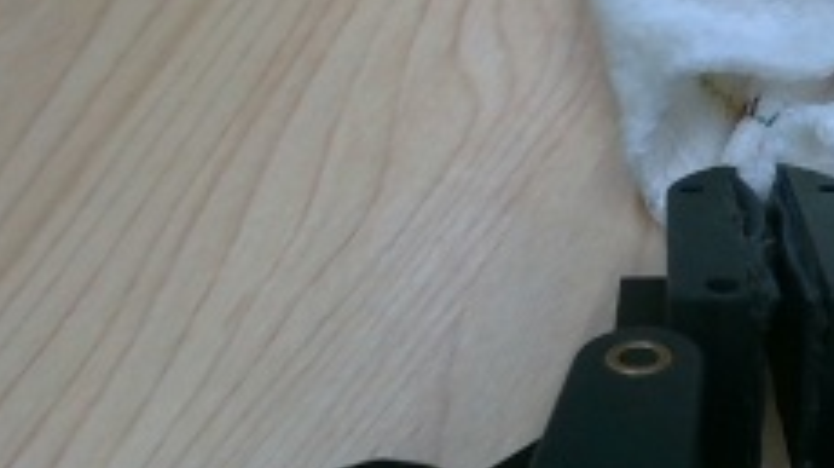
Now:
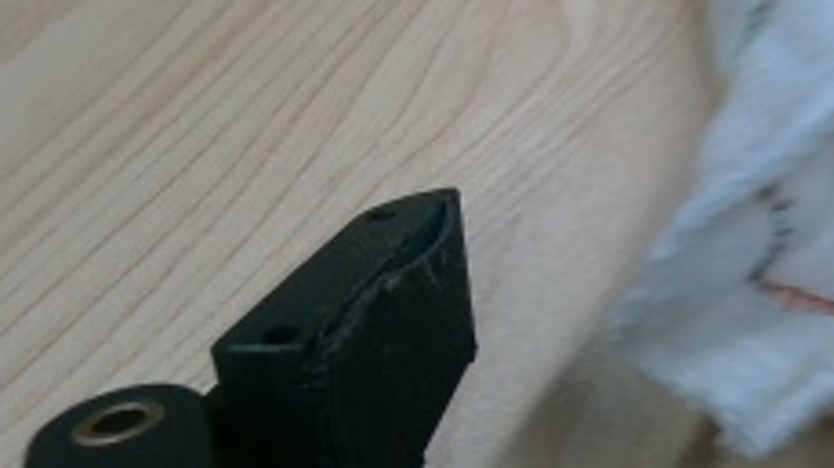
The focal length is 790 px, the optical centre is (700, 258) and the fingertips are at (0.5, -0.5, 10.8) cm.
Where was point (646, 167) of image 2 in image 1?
[595, 232]
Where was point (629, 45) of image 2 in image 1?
[547, 95]
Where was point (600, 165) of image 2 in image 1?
[541, 239]
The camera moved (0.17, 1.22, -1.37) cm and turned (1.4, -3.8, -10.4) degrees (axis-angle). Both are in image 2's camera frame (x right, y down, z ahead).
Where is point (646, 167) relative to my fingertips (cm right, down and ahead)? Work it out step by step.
Match in image 1: (595, 232)
Lens distortion: small
Corrected for the turn = (595, 232) rotated by (-1.4, 3.8, 10.4) degrees = (652, 238)
Disparity in y = 238 - 167 = 71 px
Pixels from centre = 238 - 258 = -20 px
Depth = (focal length · move down - pixels from centre · move ahead) / disparity = (790 · 1.22 - (-20) · (-1.37)) / 71 = (963.8 - 27.4) / 71 = 936.4 / 71 = 13.2 cm
Right of the camera = (x - centre x) · depth / focal length = (646 - 700) · 13.2 / 790 = -0.9 cm
Down from the camera = (y - centre y) · depth / focal length = (167 - 258) · 13.2 / 790 = -1.5 cm
From the fingertips = (right, down, depth) - fingertips = (-0.9, -1.5, 13.2) - (0.5, -0.5, 10.8) = (-1.4, -1.0, 2.4) cm
Between the fingers? no
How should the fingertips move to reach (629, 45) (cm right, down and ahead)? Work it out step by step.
Match in image 1: (547, 95)
Lens distortion: small
Corrected for the turn = (547, 95) rotated by (-1.4, 3.8, 10.4) degrees = (631, 97)
Disparity in y = 97 - 45 = 52 px
Pixels from centre = 97 - 258 = -161 px
Depth = (focal length · move down - pixels from centre · move ahead) / disparity = (790 · 1.22 - (-161) · (-1.37)) / 52 = (963.8 - 220.57) / 52 = 743.23 / 52 = 14.3 cm
Right of the camera = (x - centre x) · depth / focal length = (629 - 700) · 14.3 / 790 = -1.3 cm
Down from the camera = (y - centre y) · depth / focal length = (45 - 258) · 14.3 / 790 = -3.9 cm
From the fingertips = (right, down, depth) - fingertips = (-1.3, -3.9, 14.3) - (0.5, -0.5, 10.8) = (-1.8, -3.4, 3.5) cm
Between the fingers? no
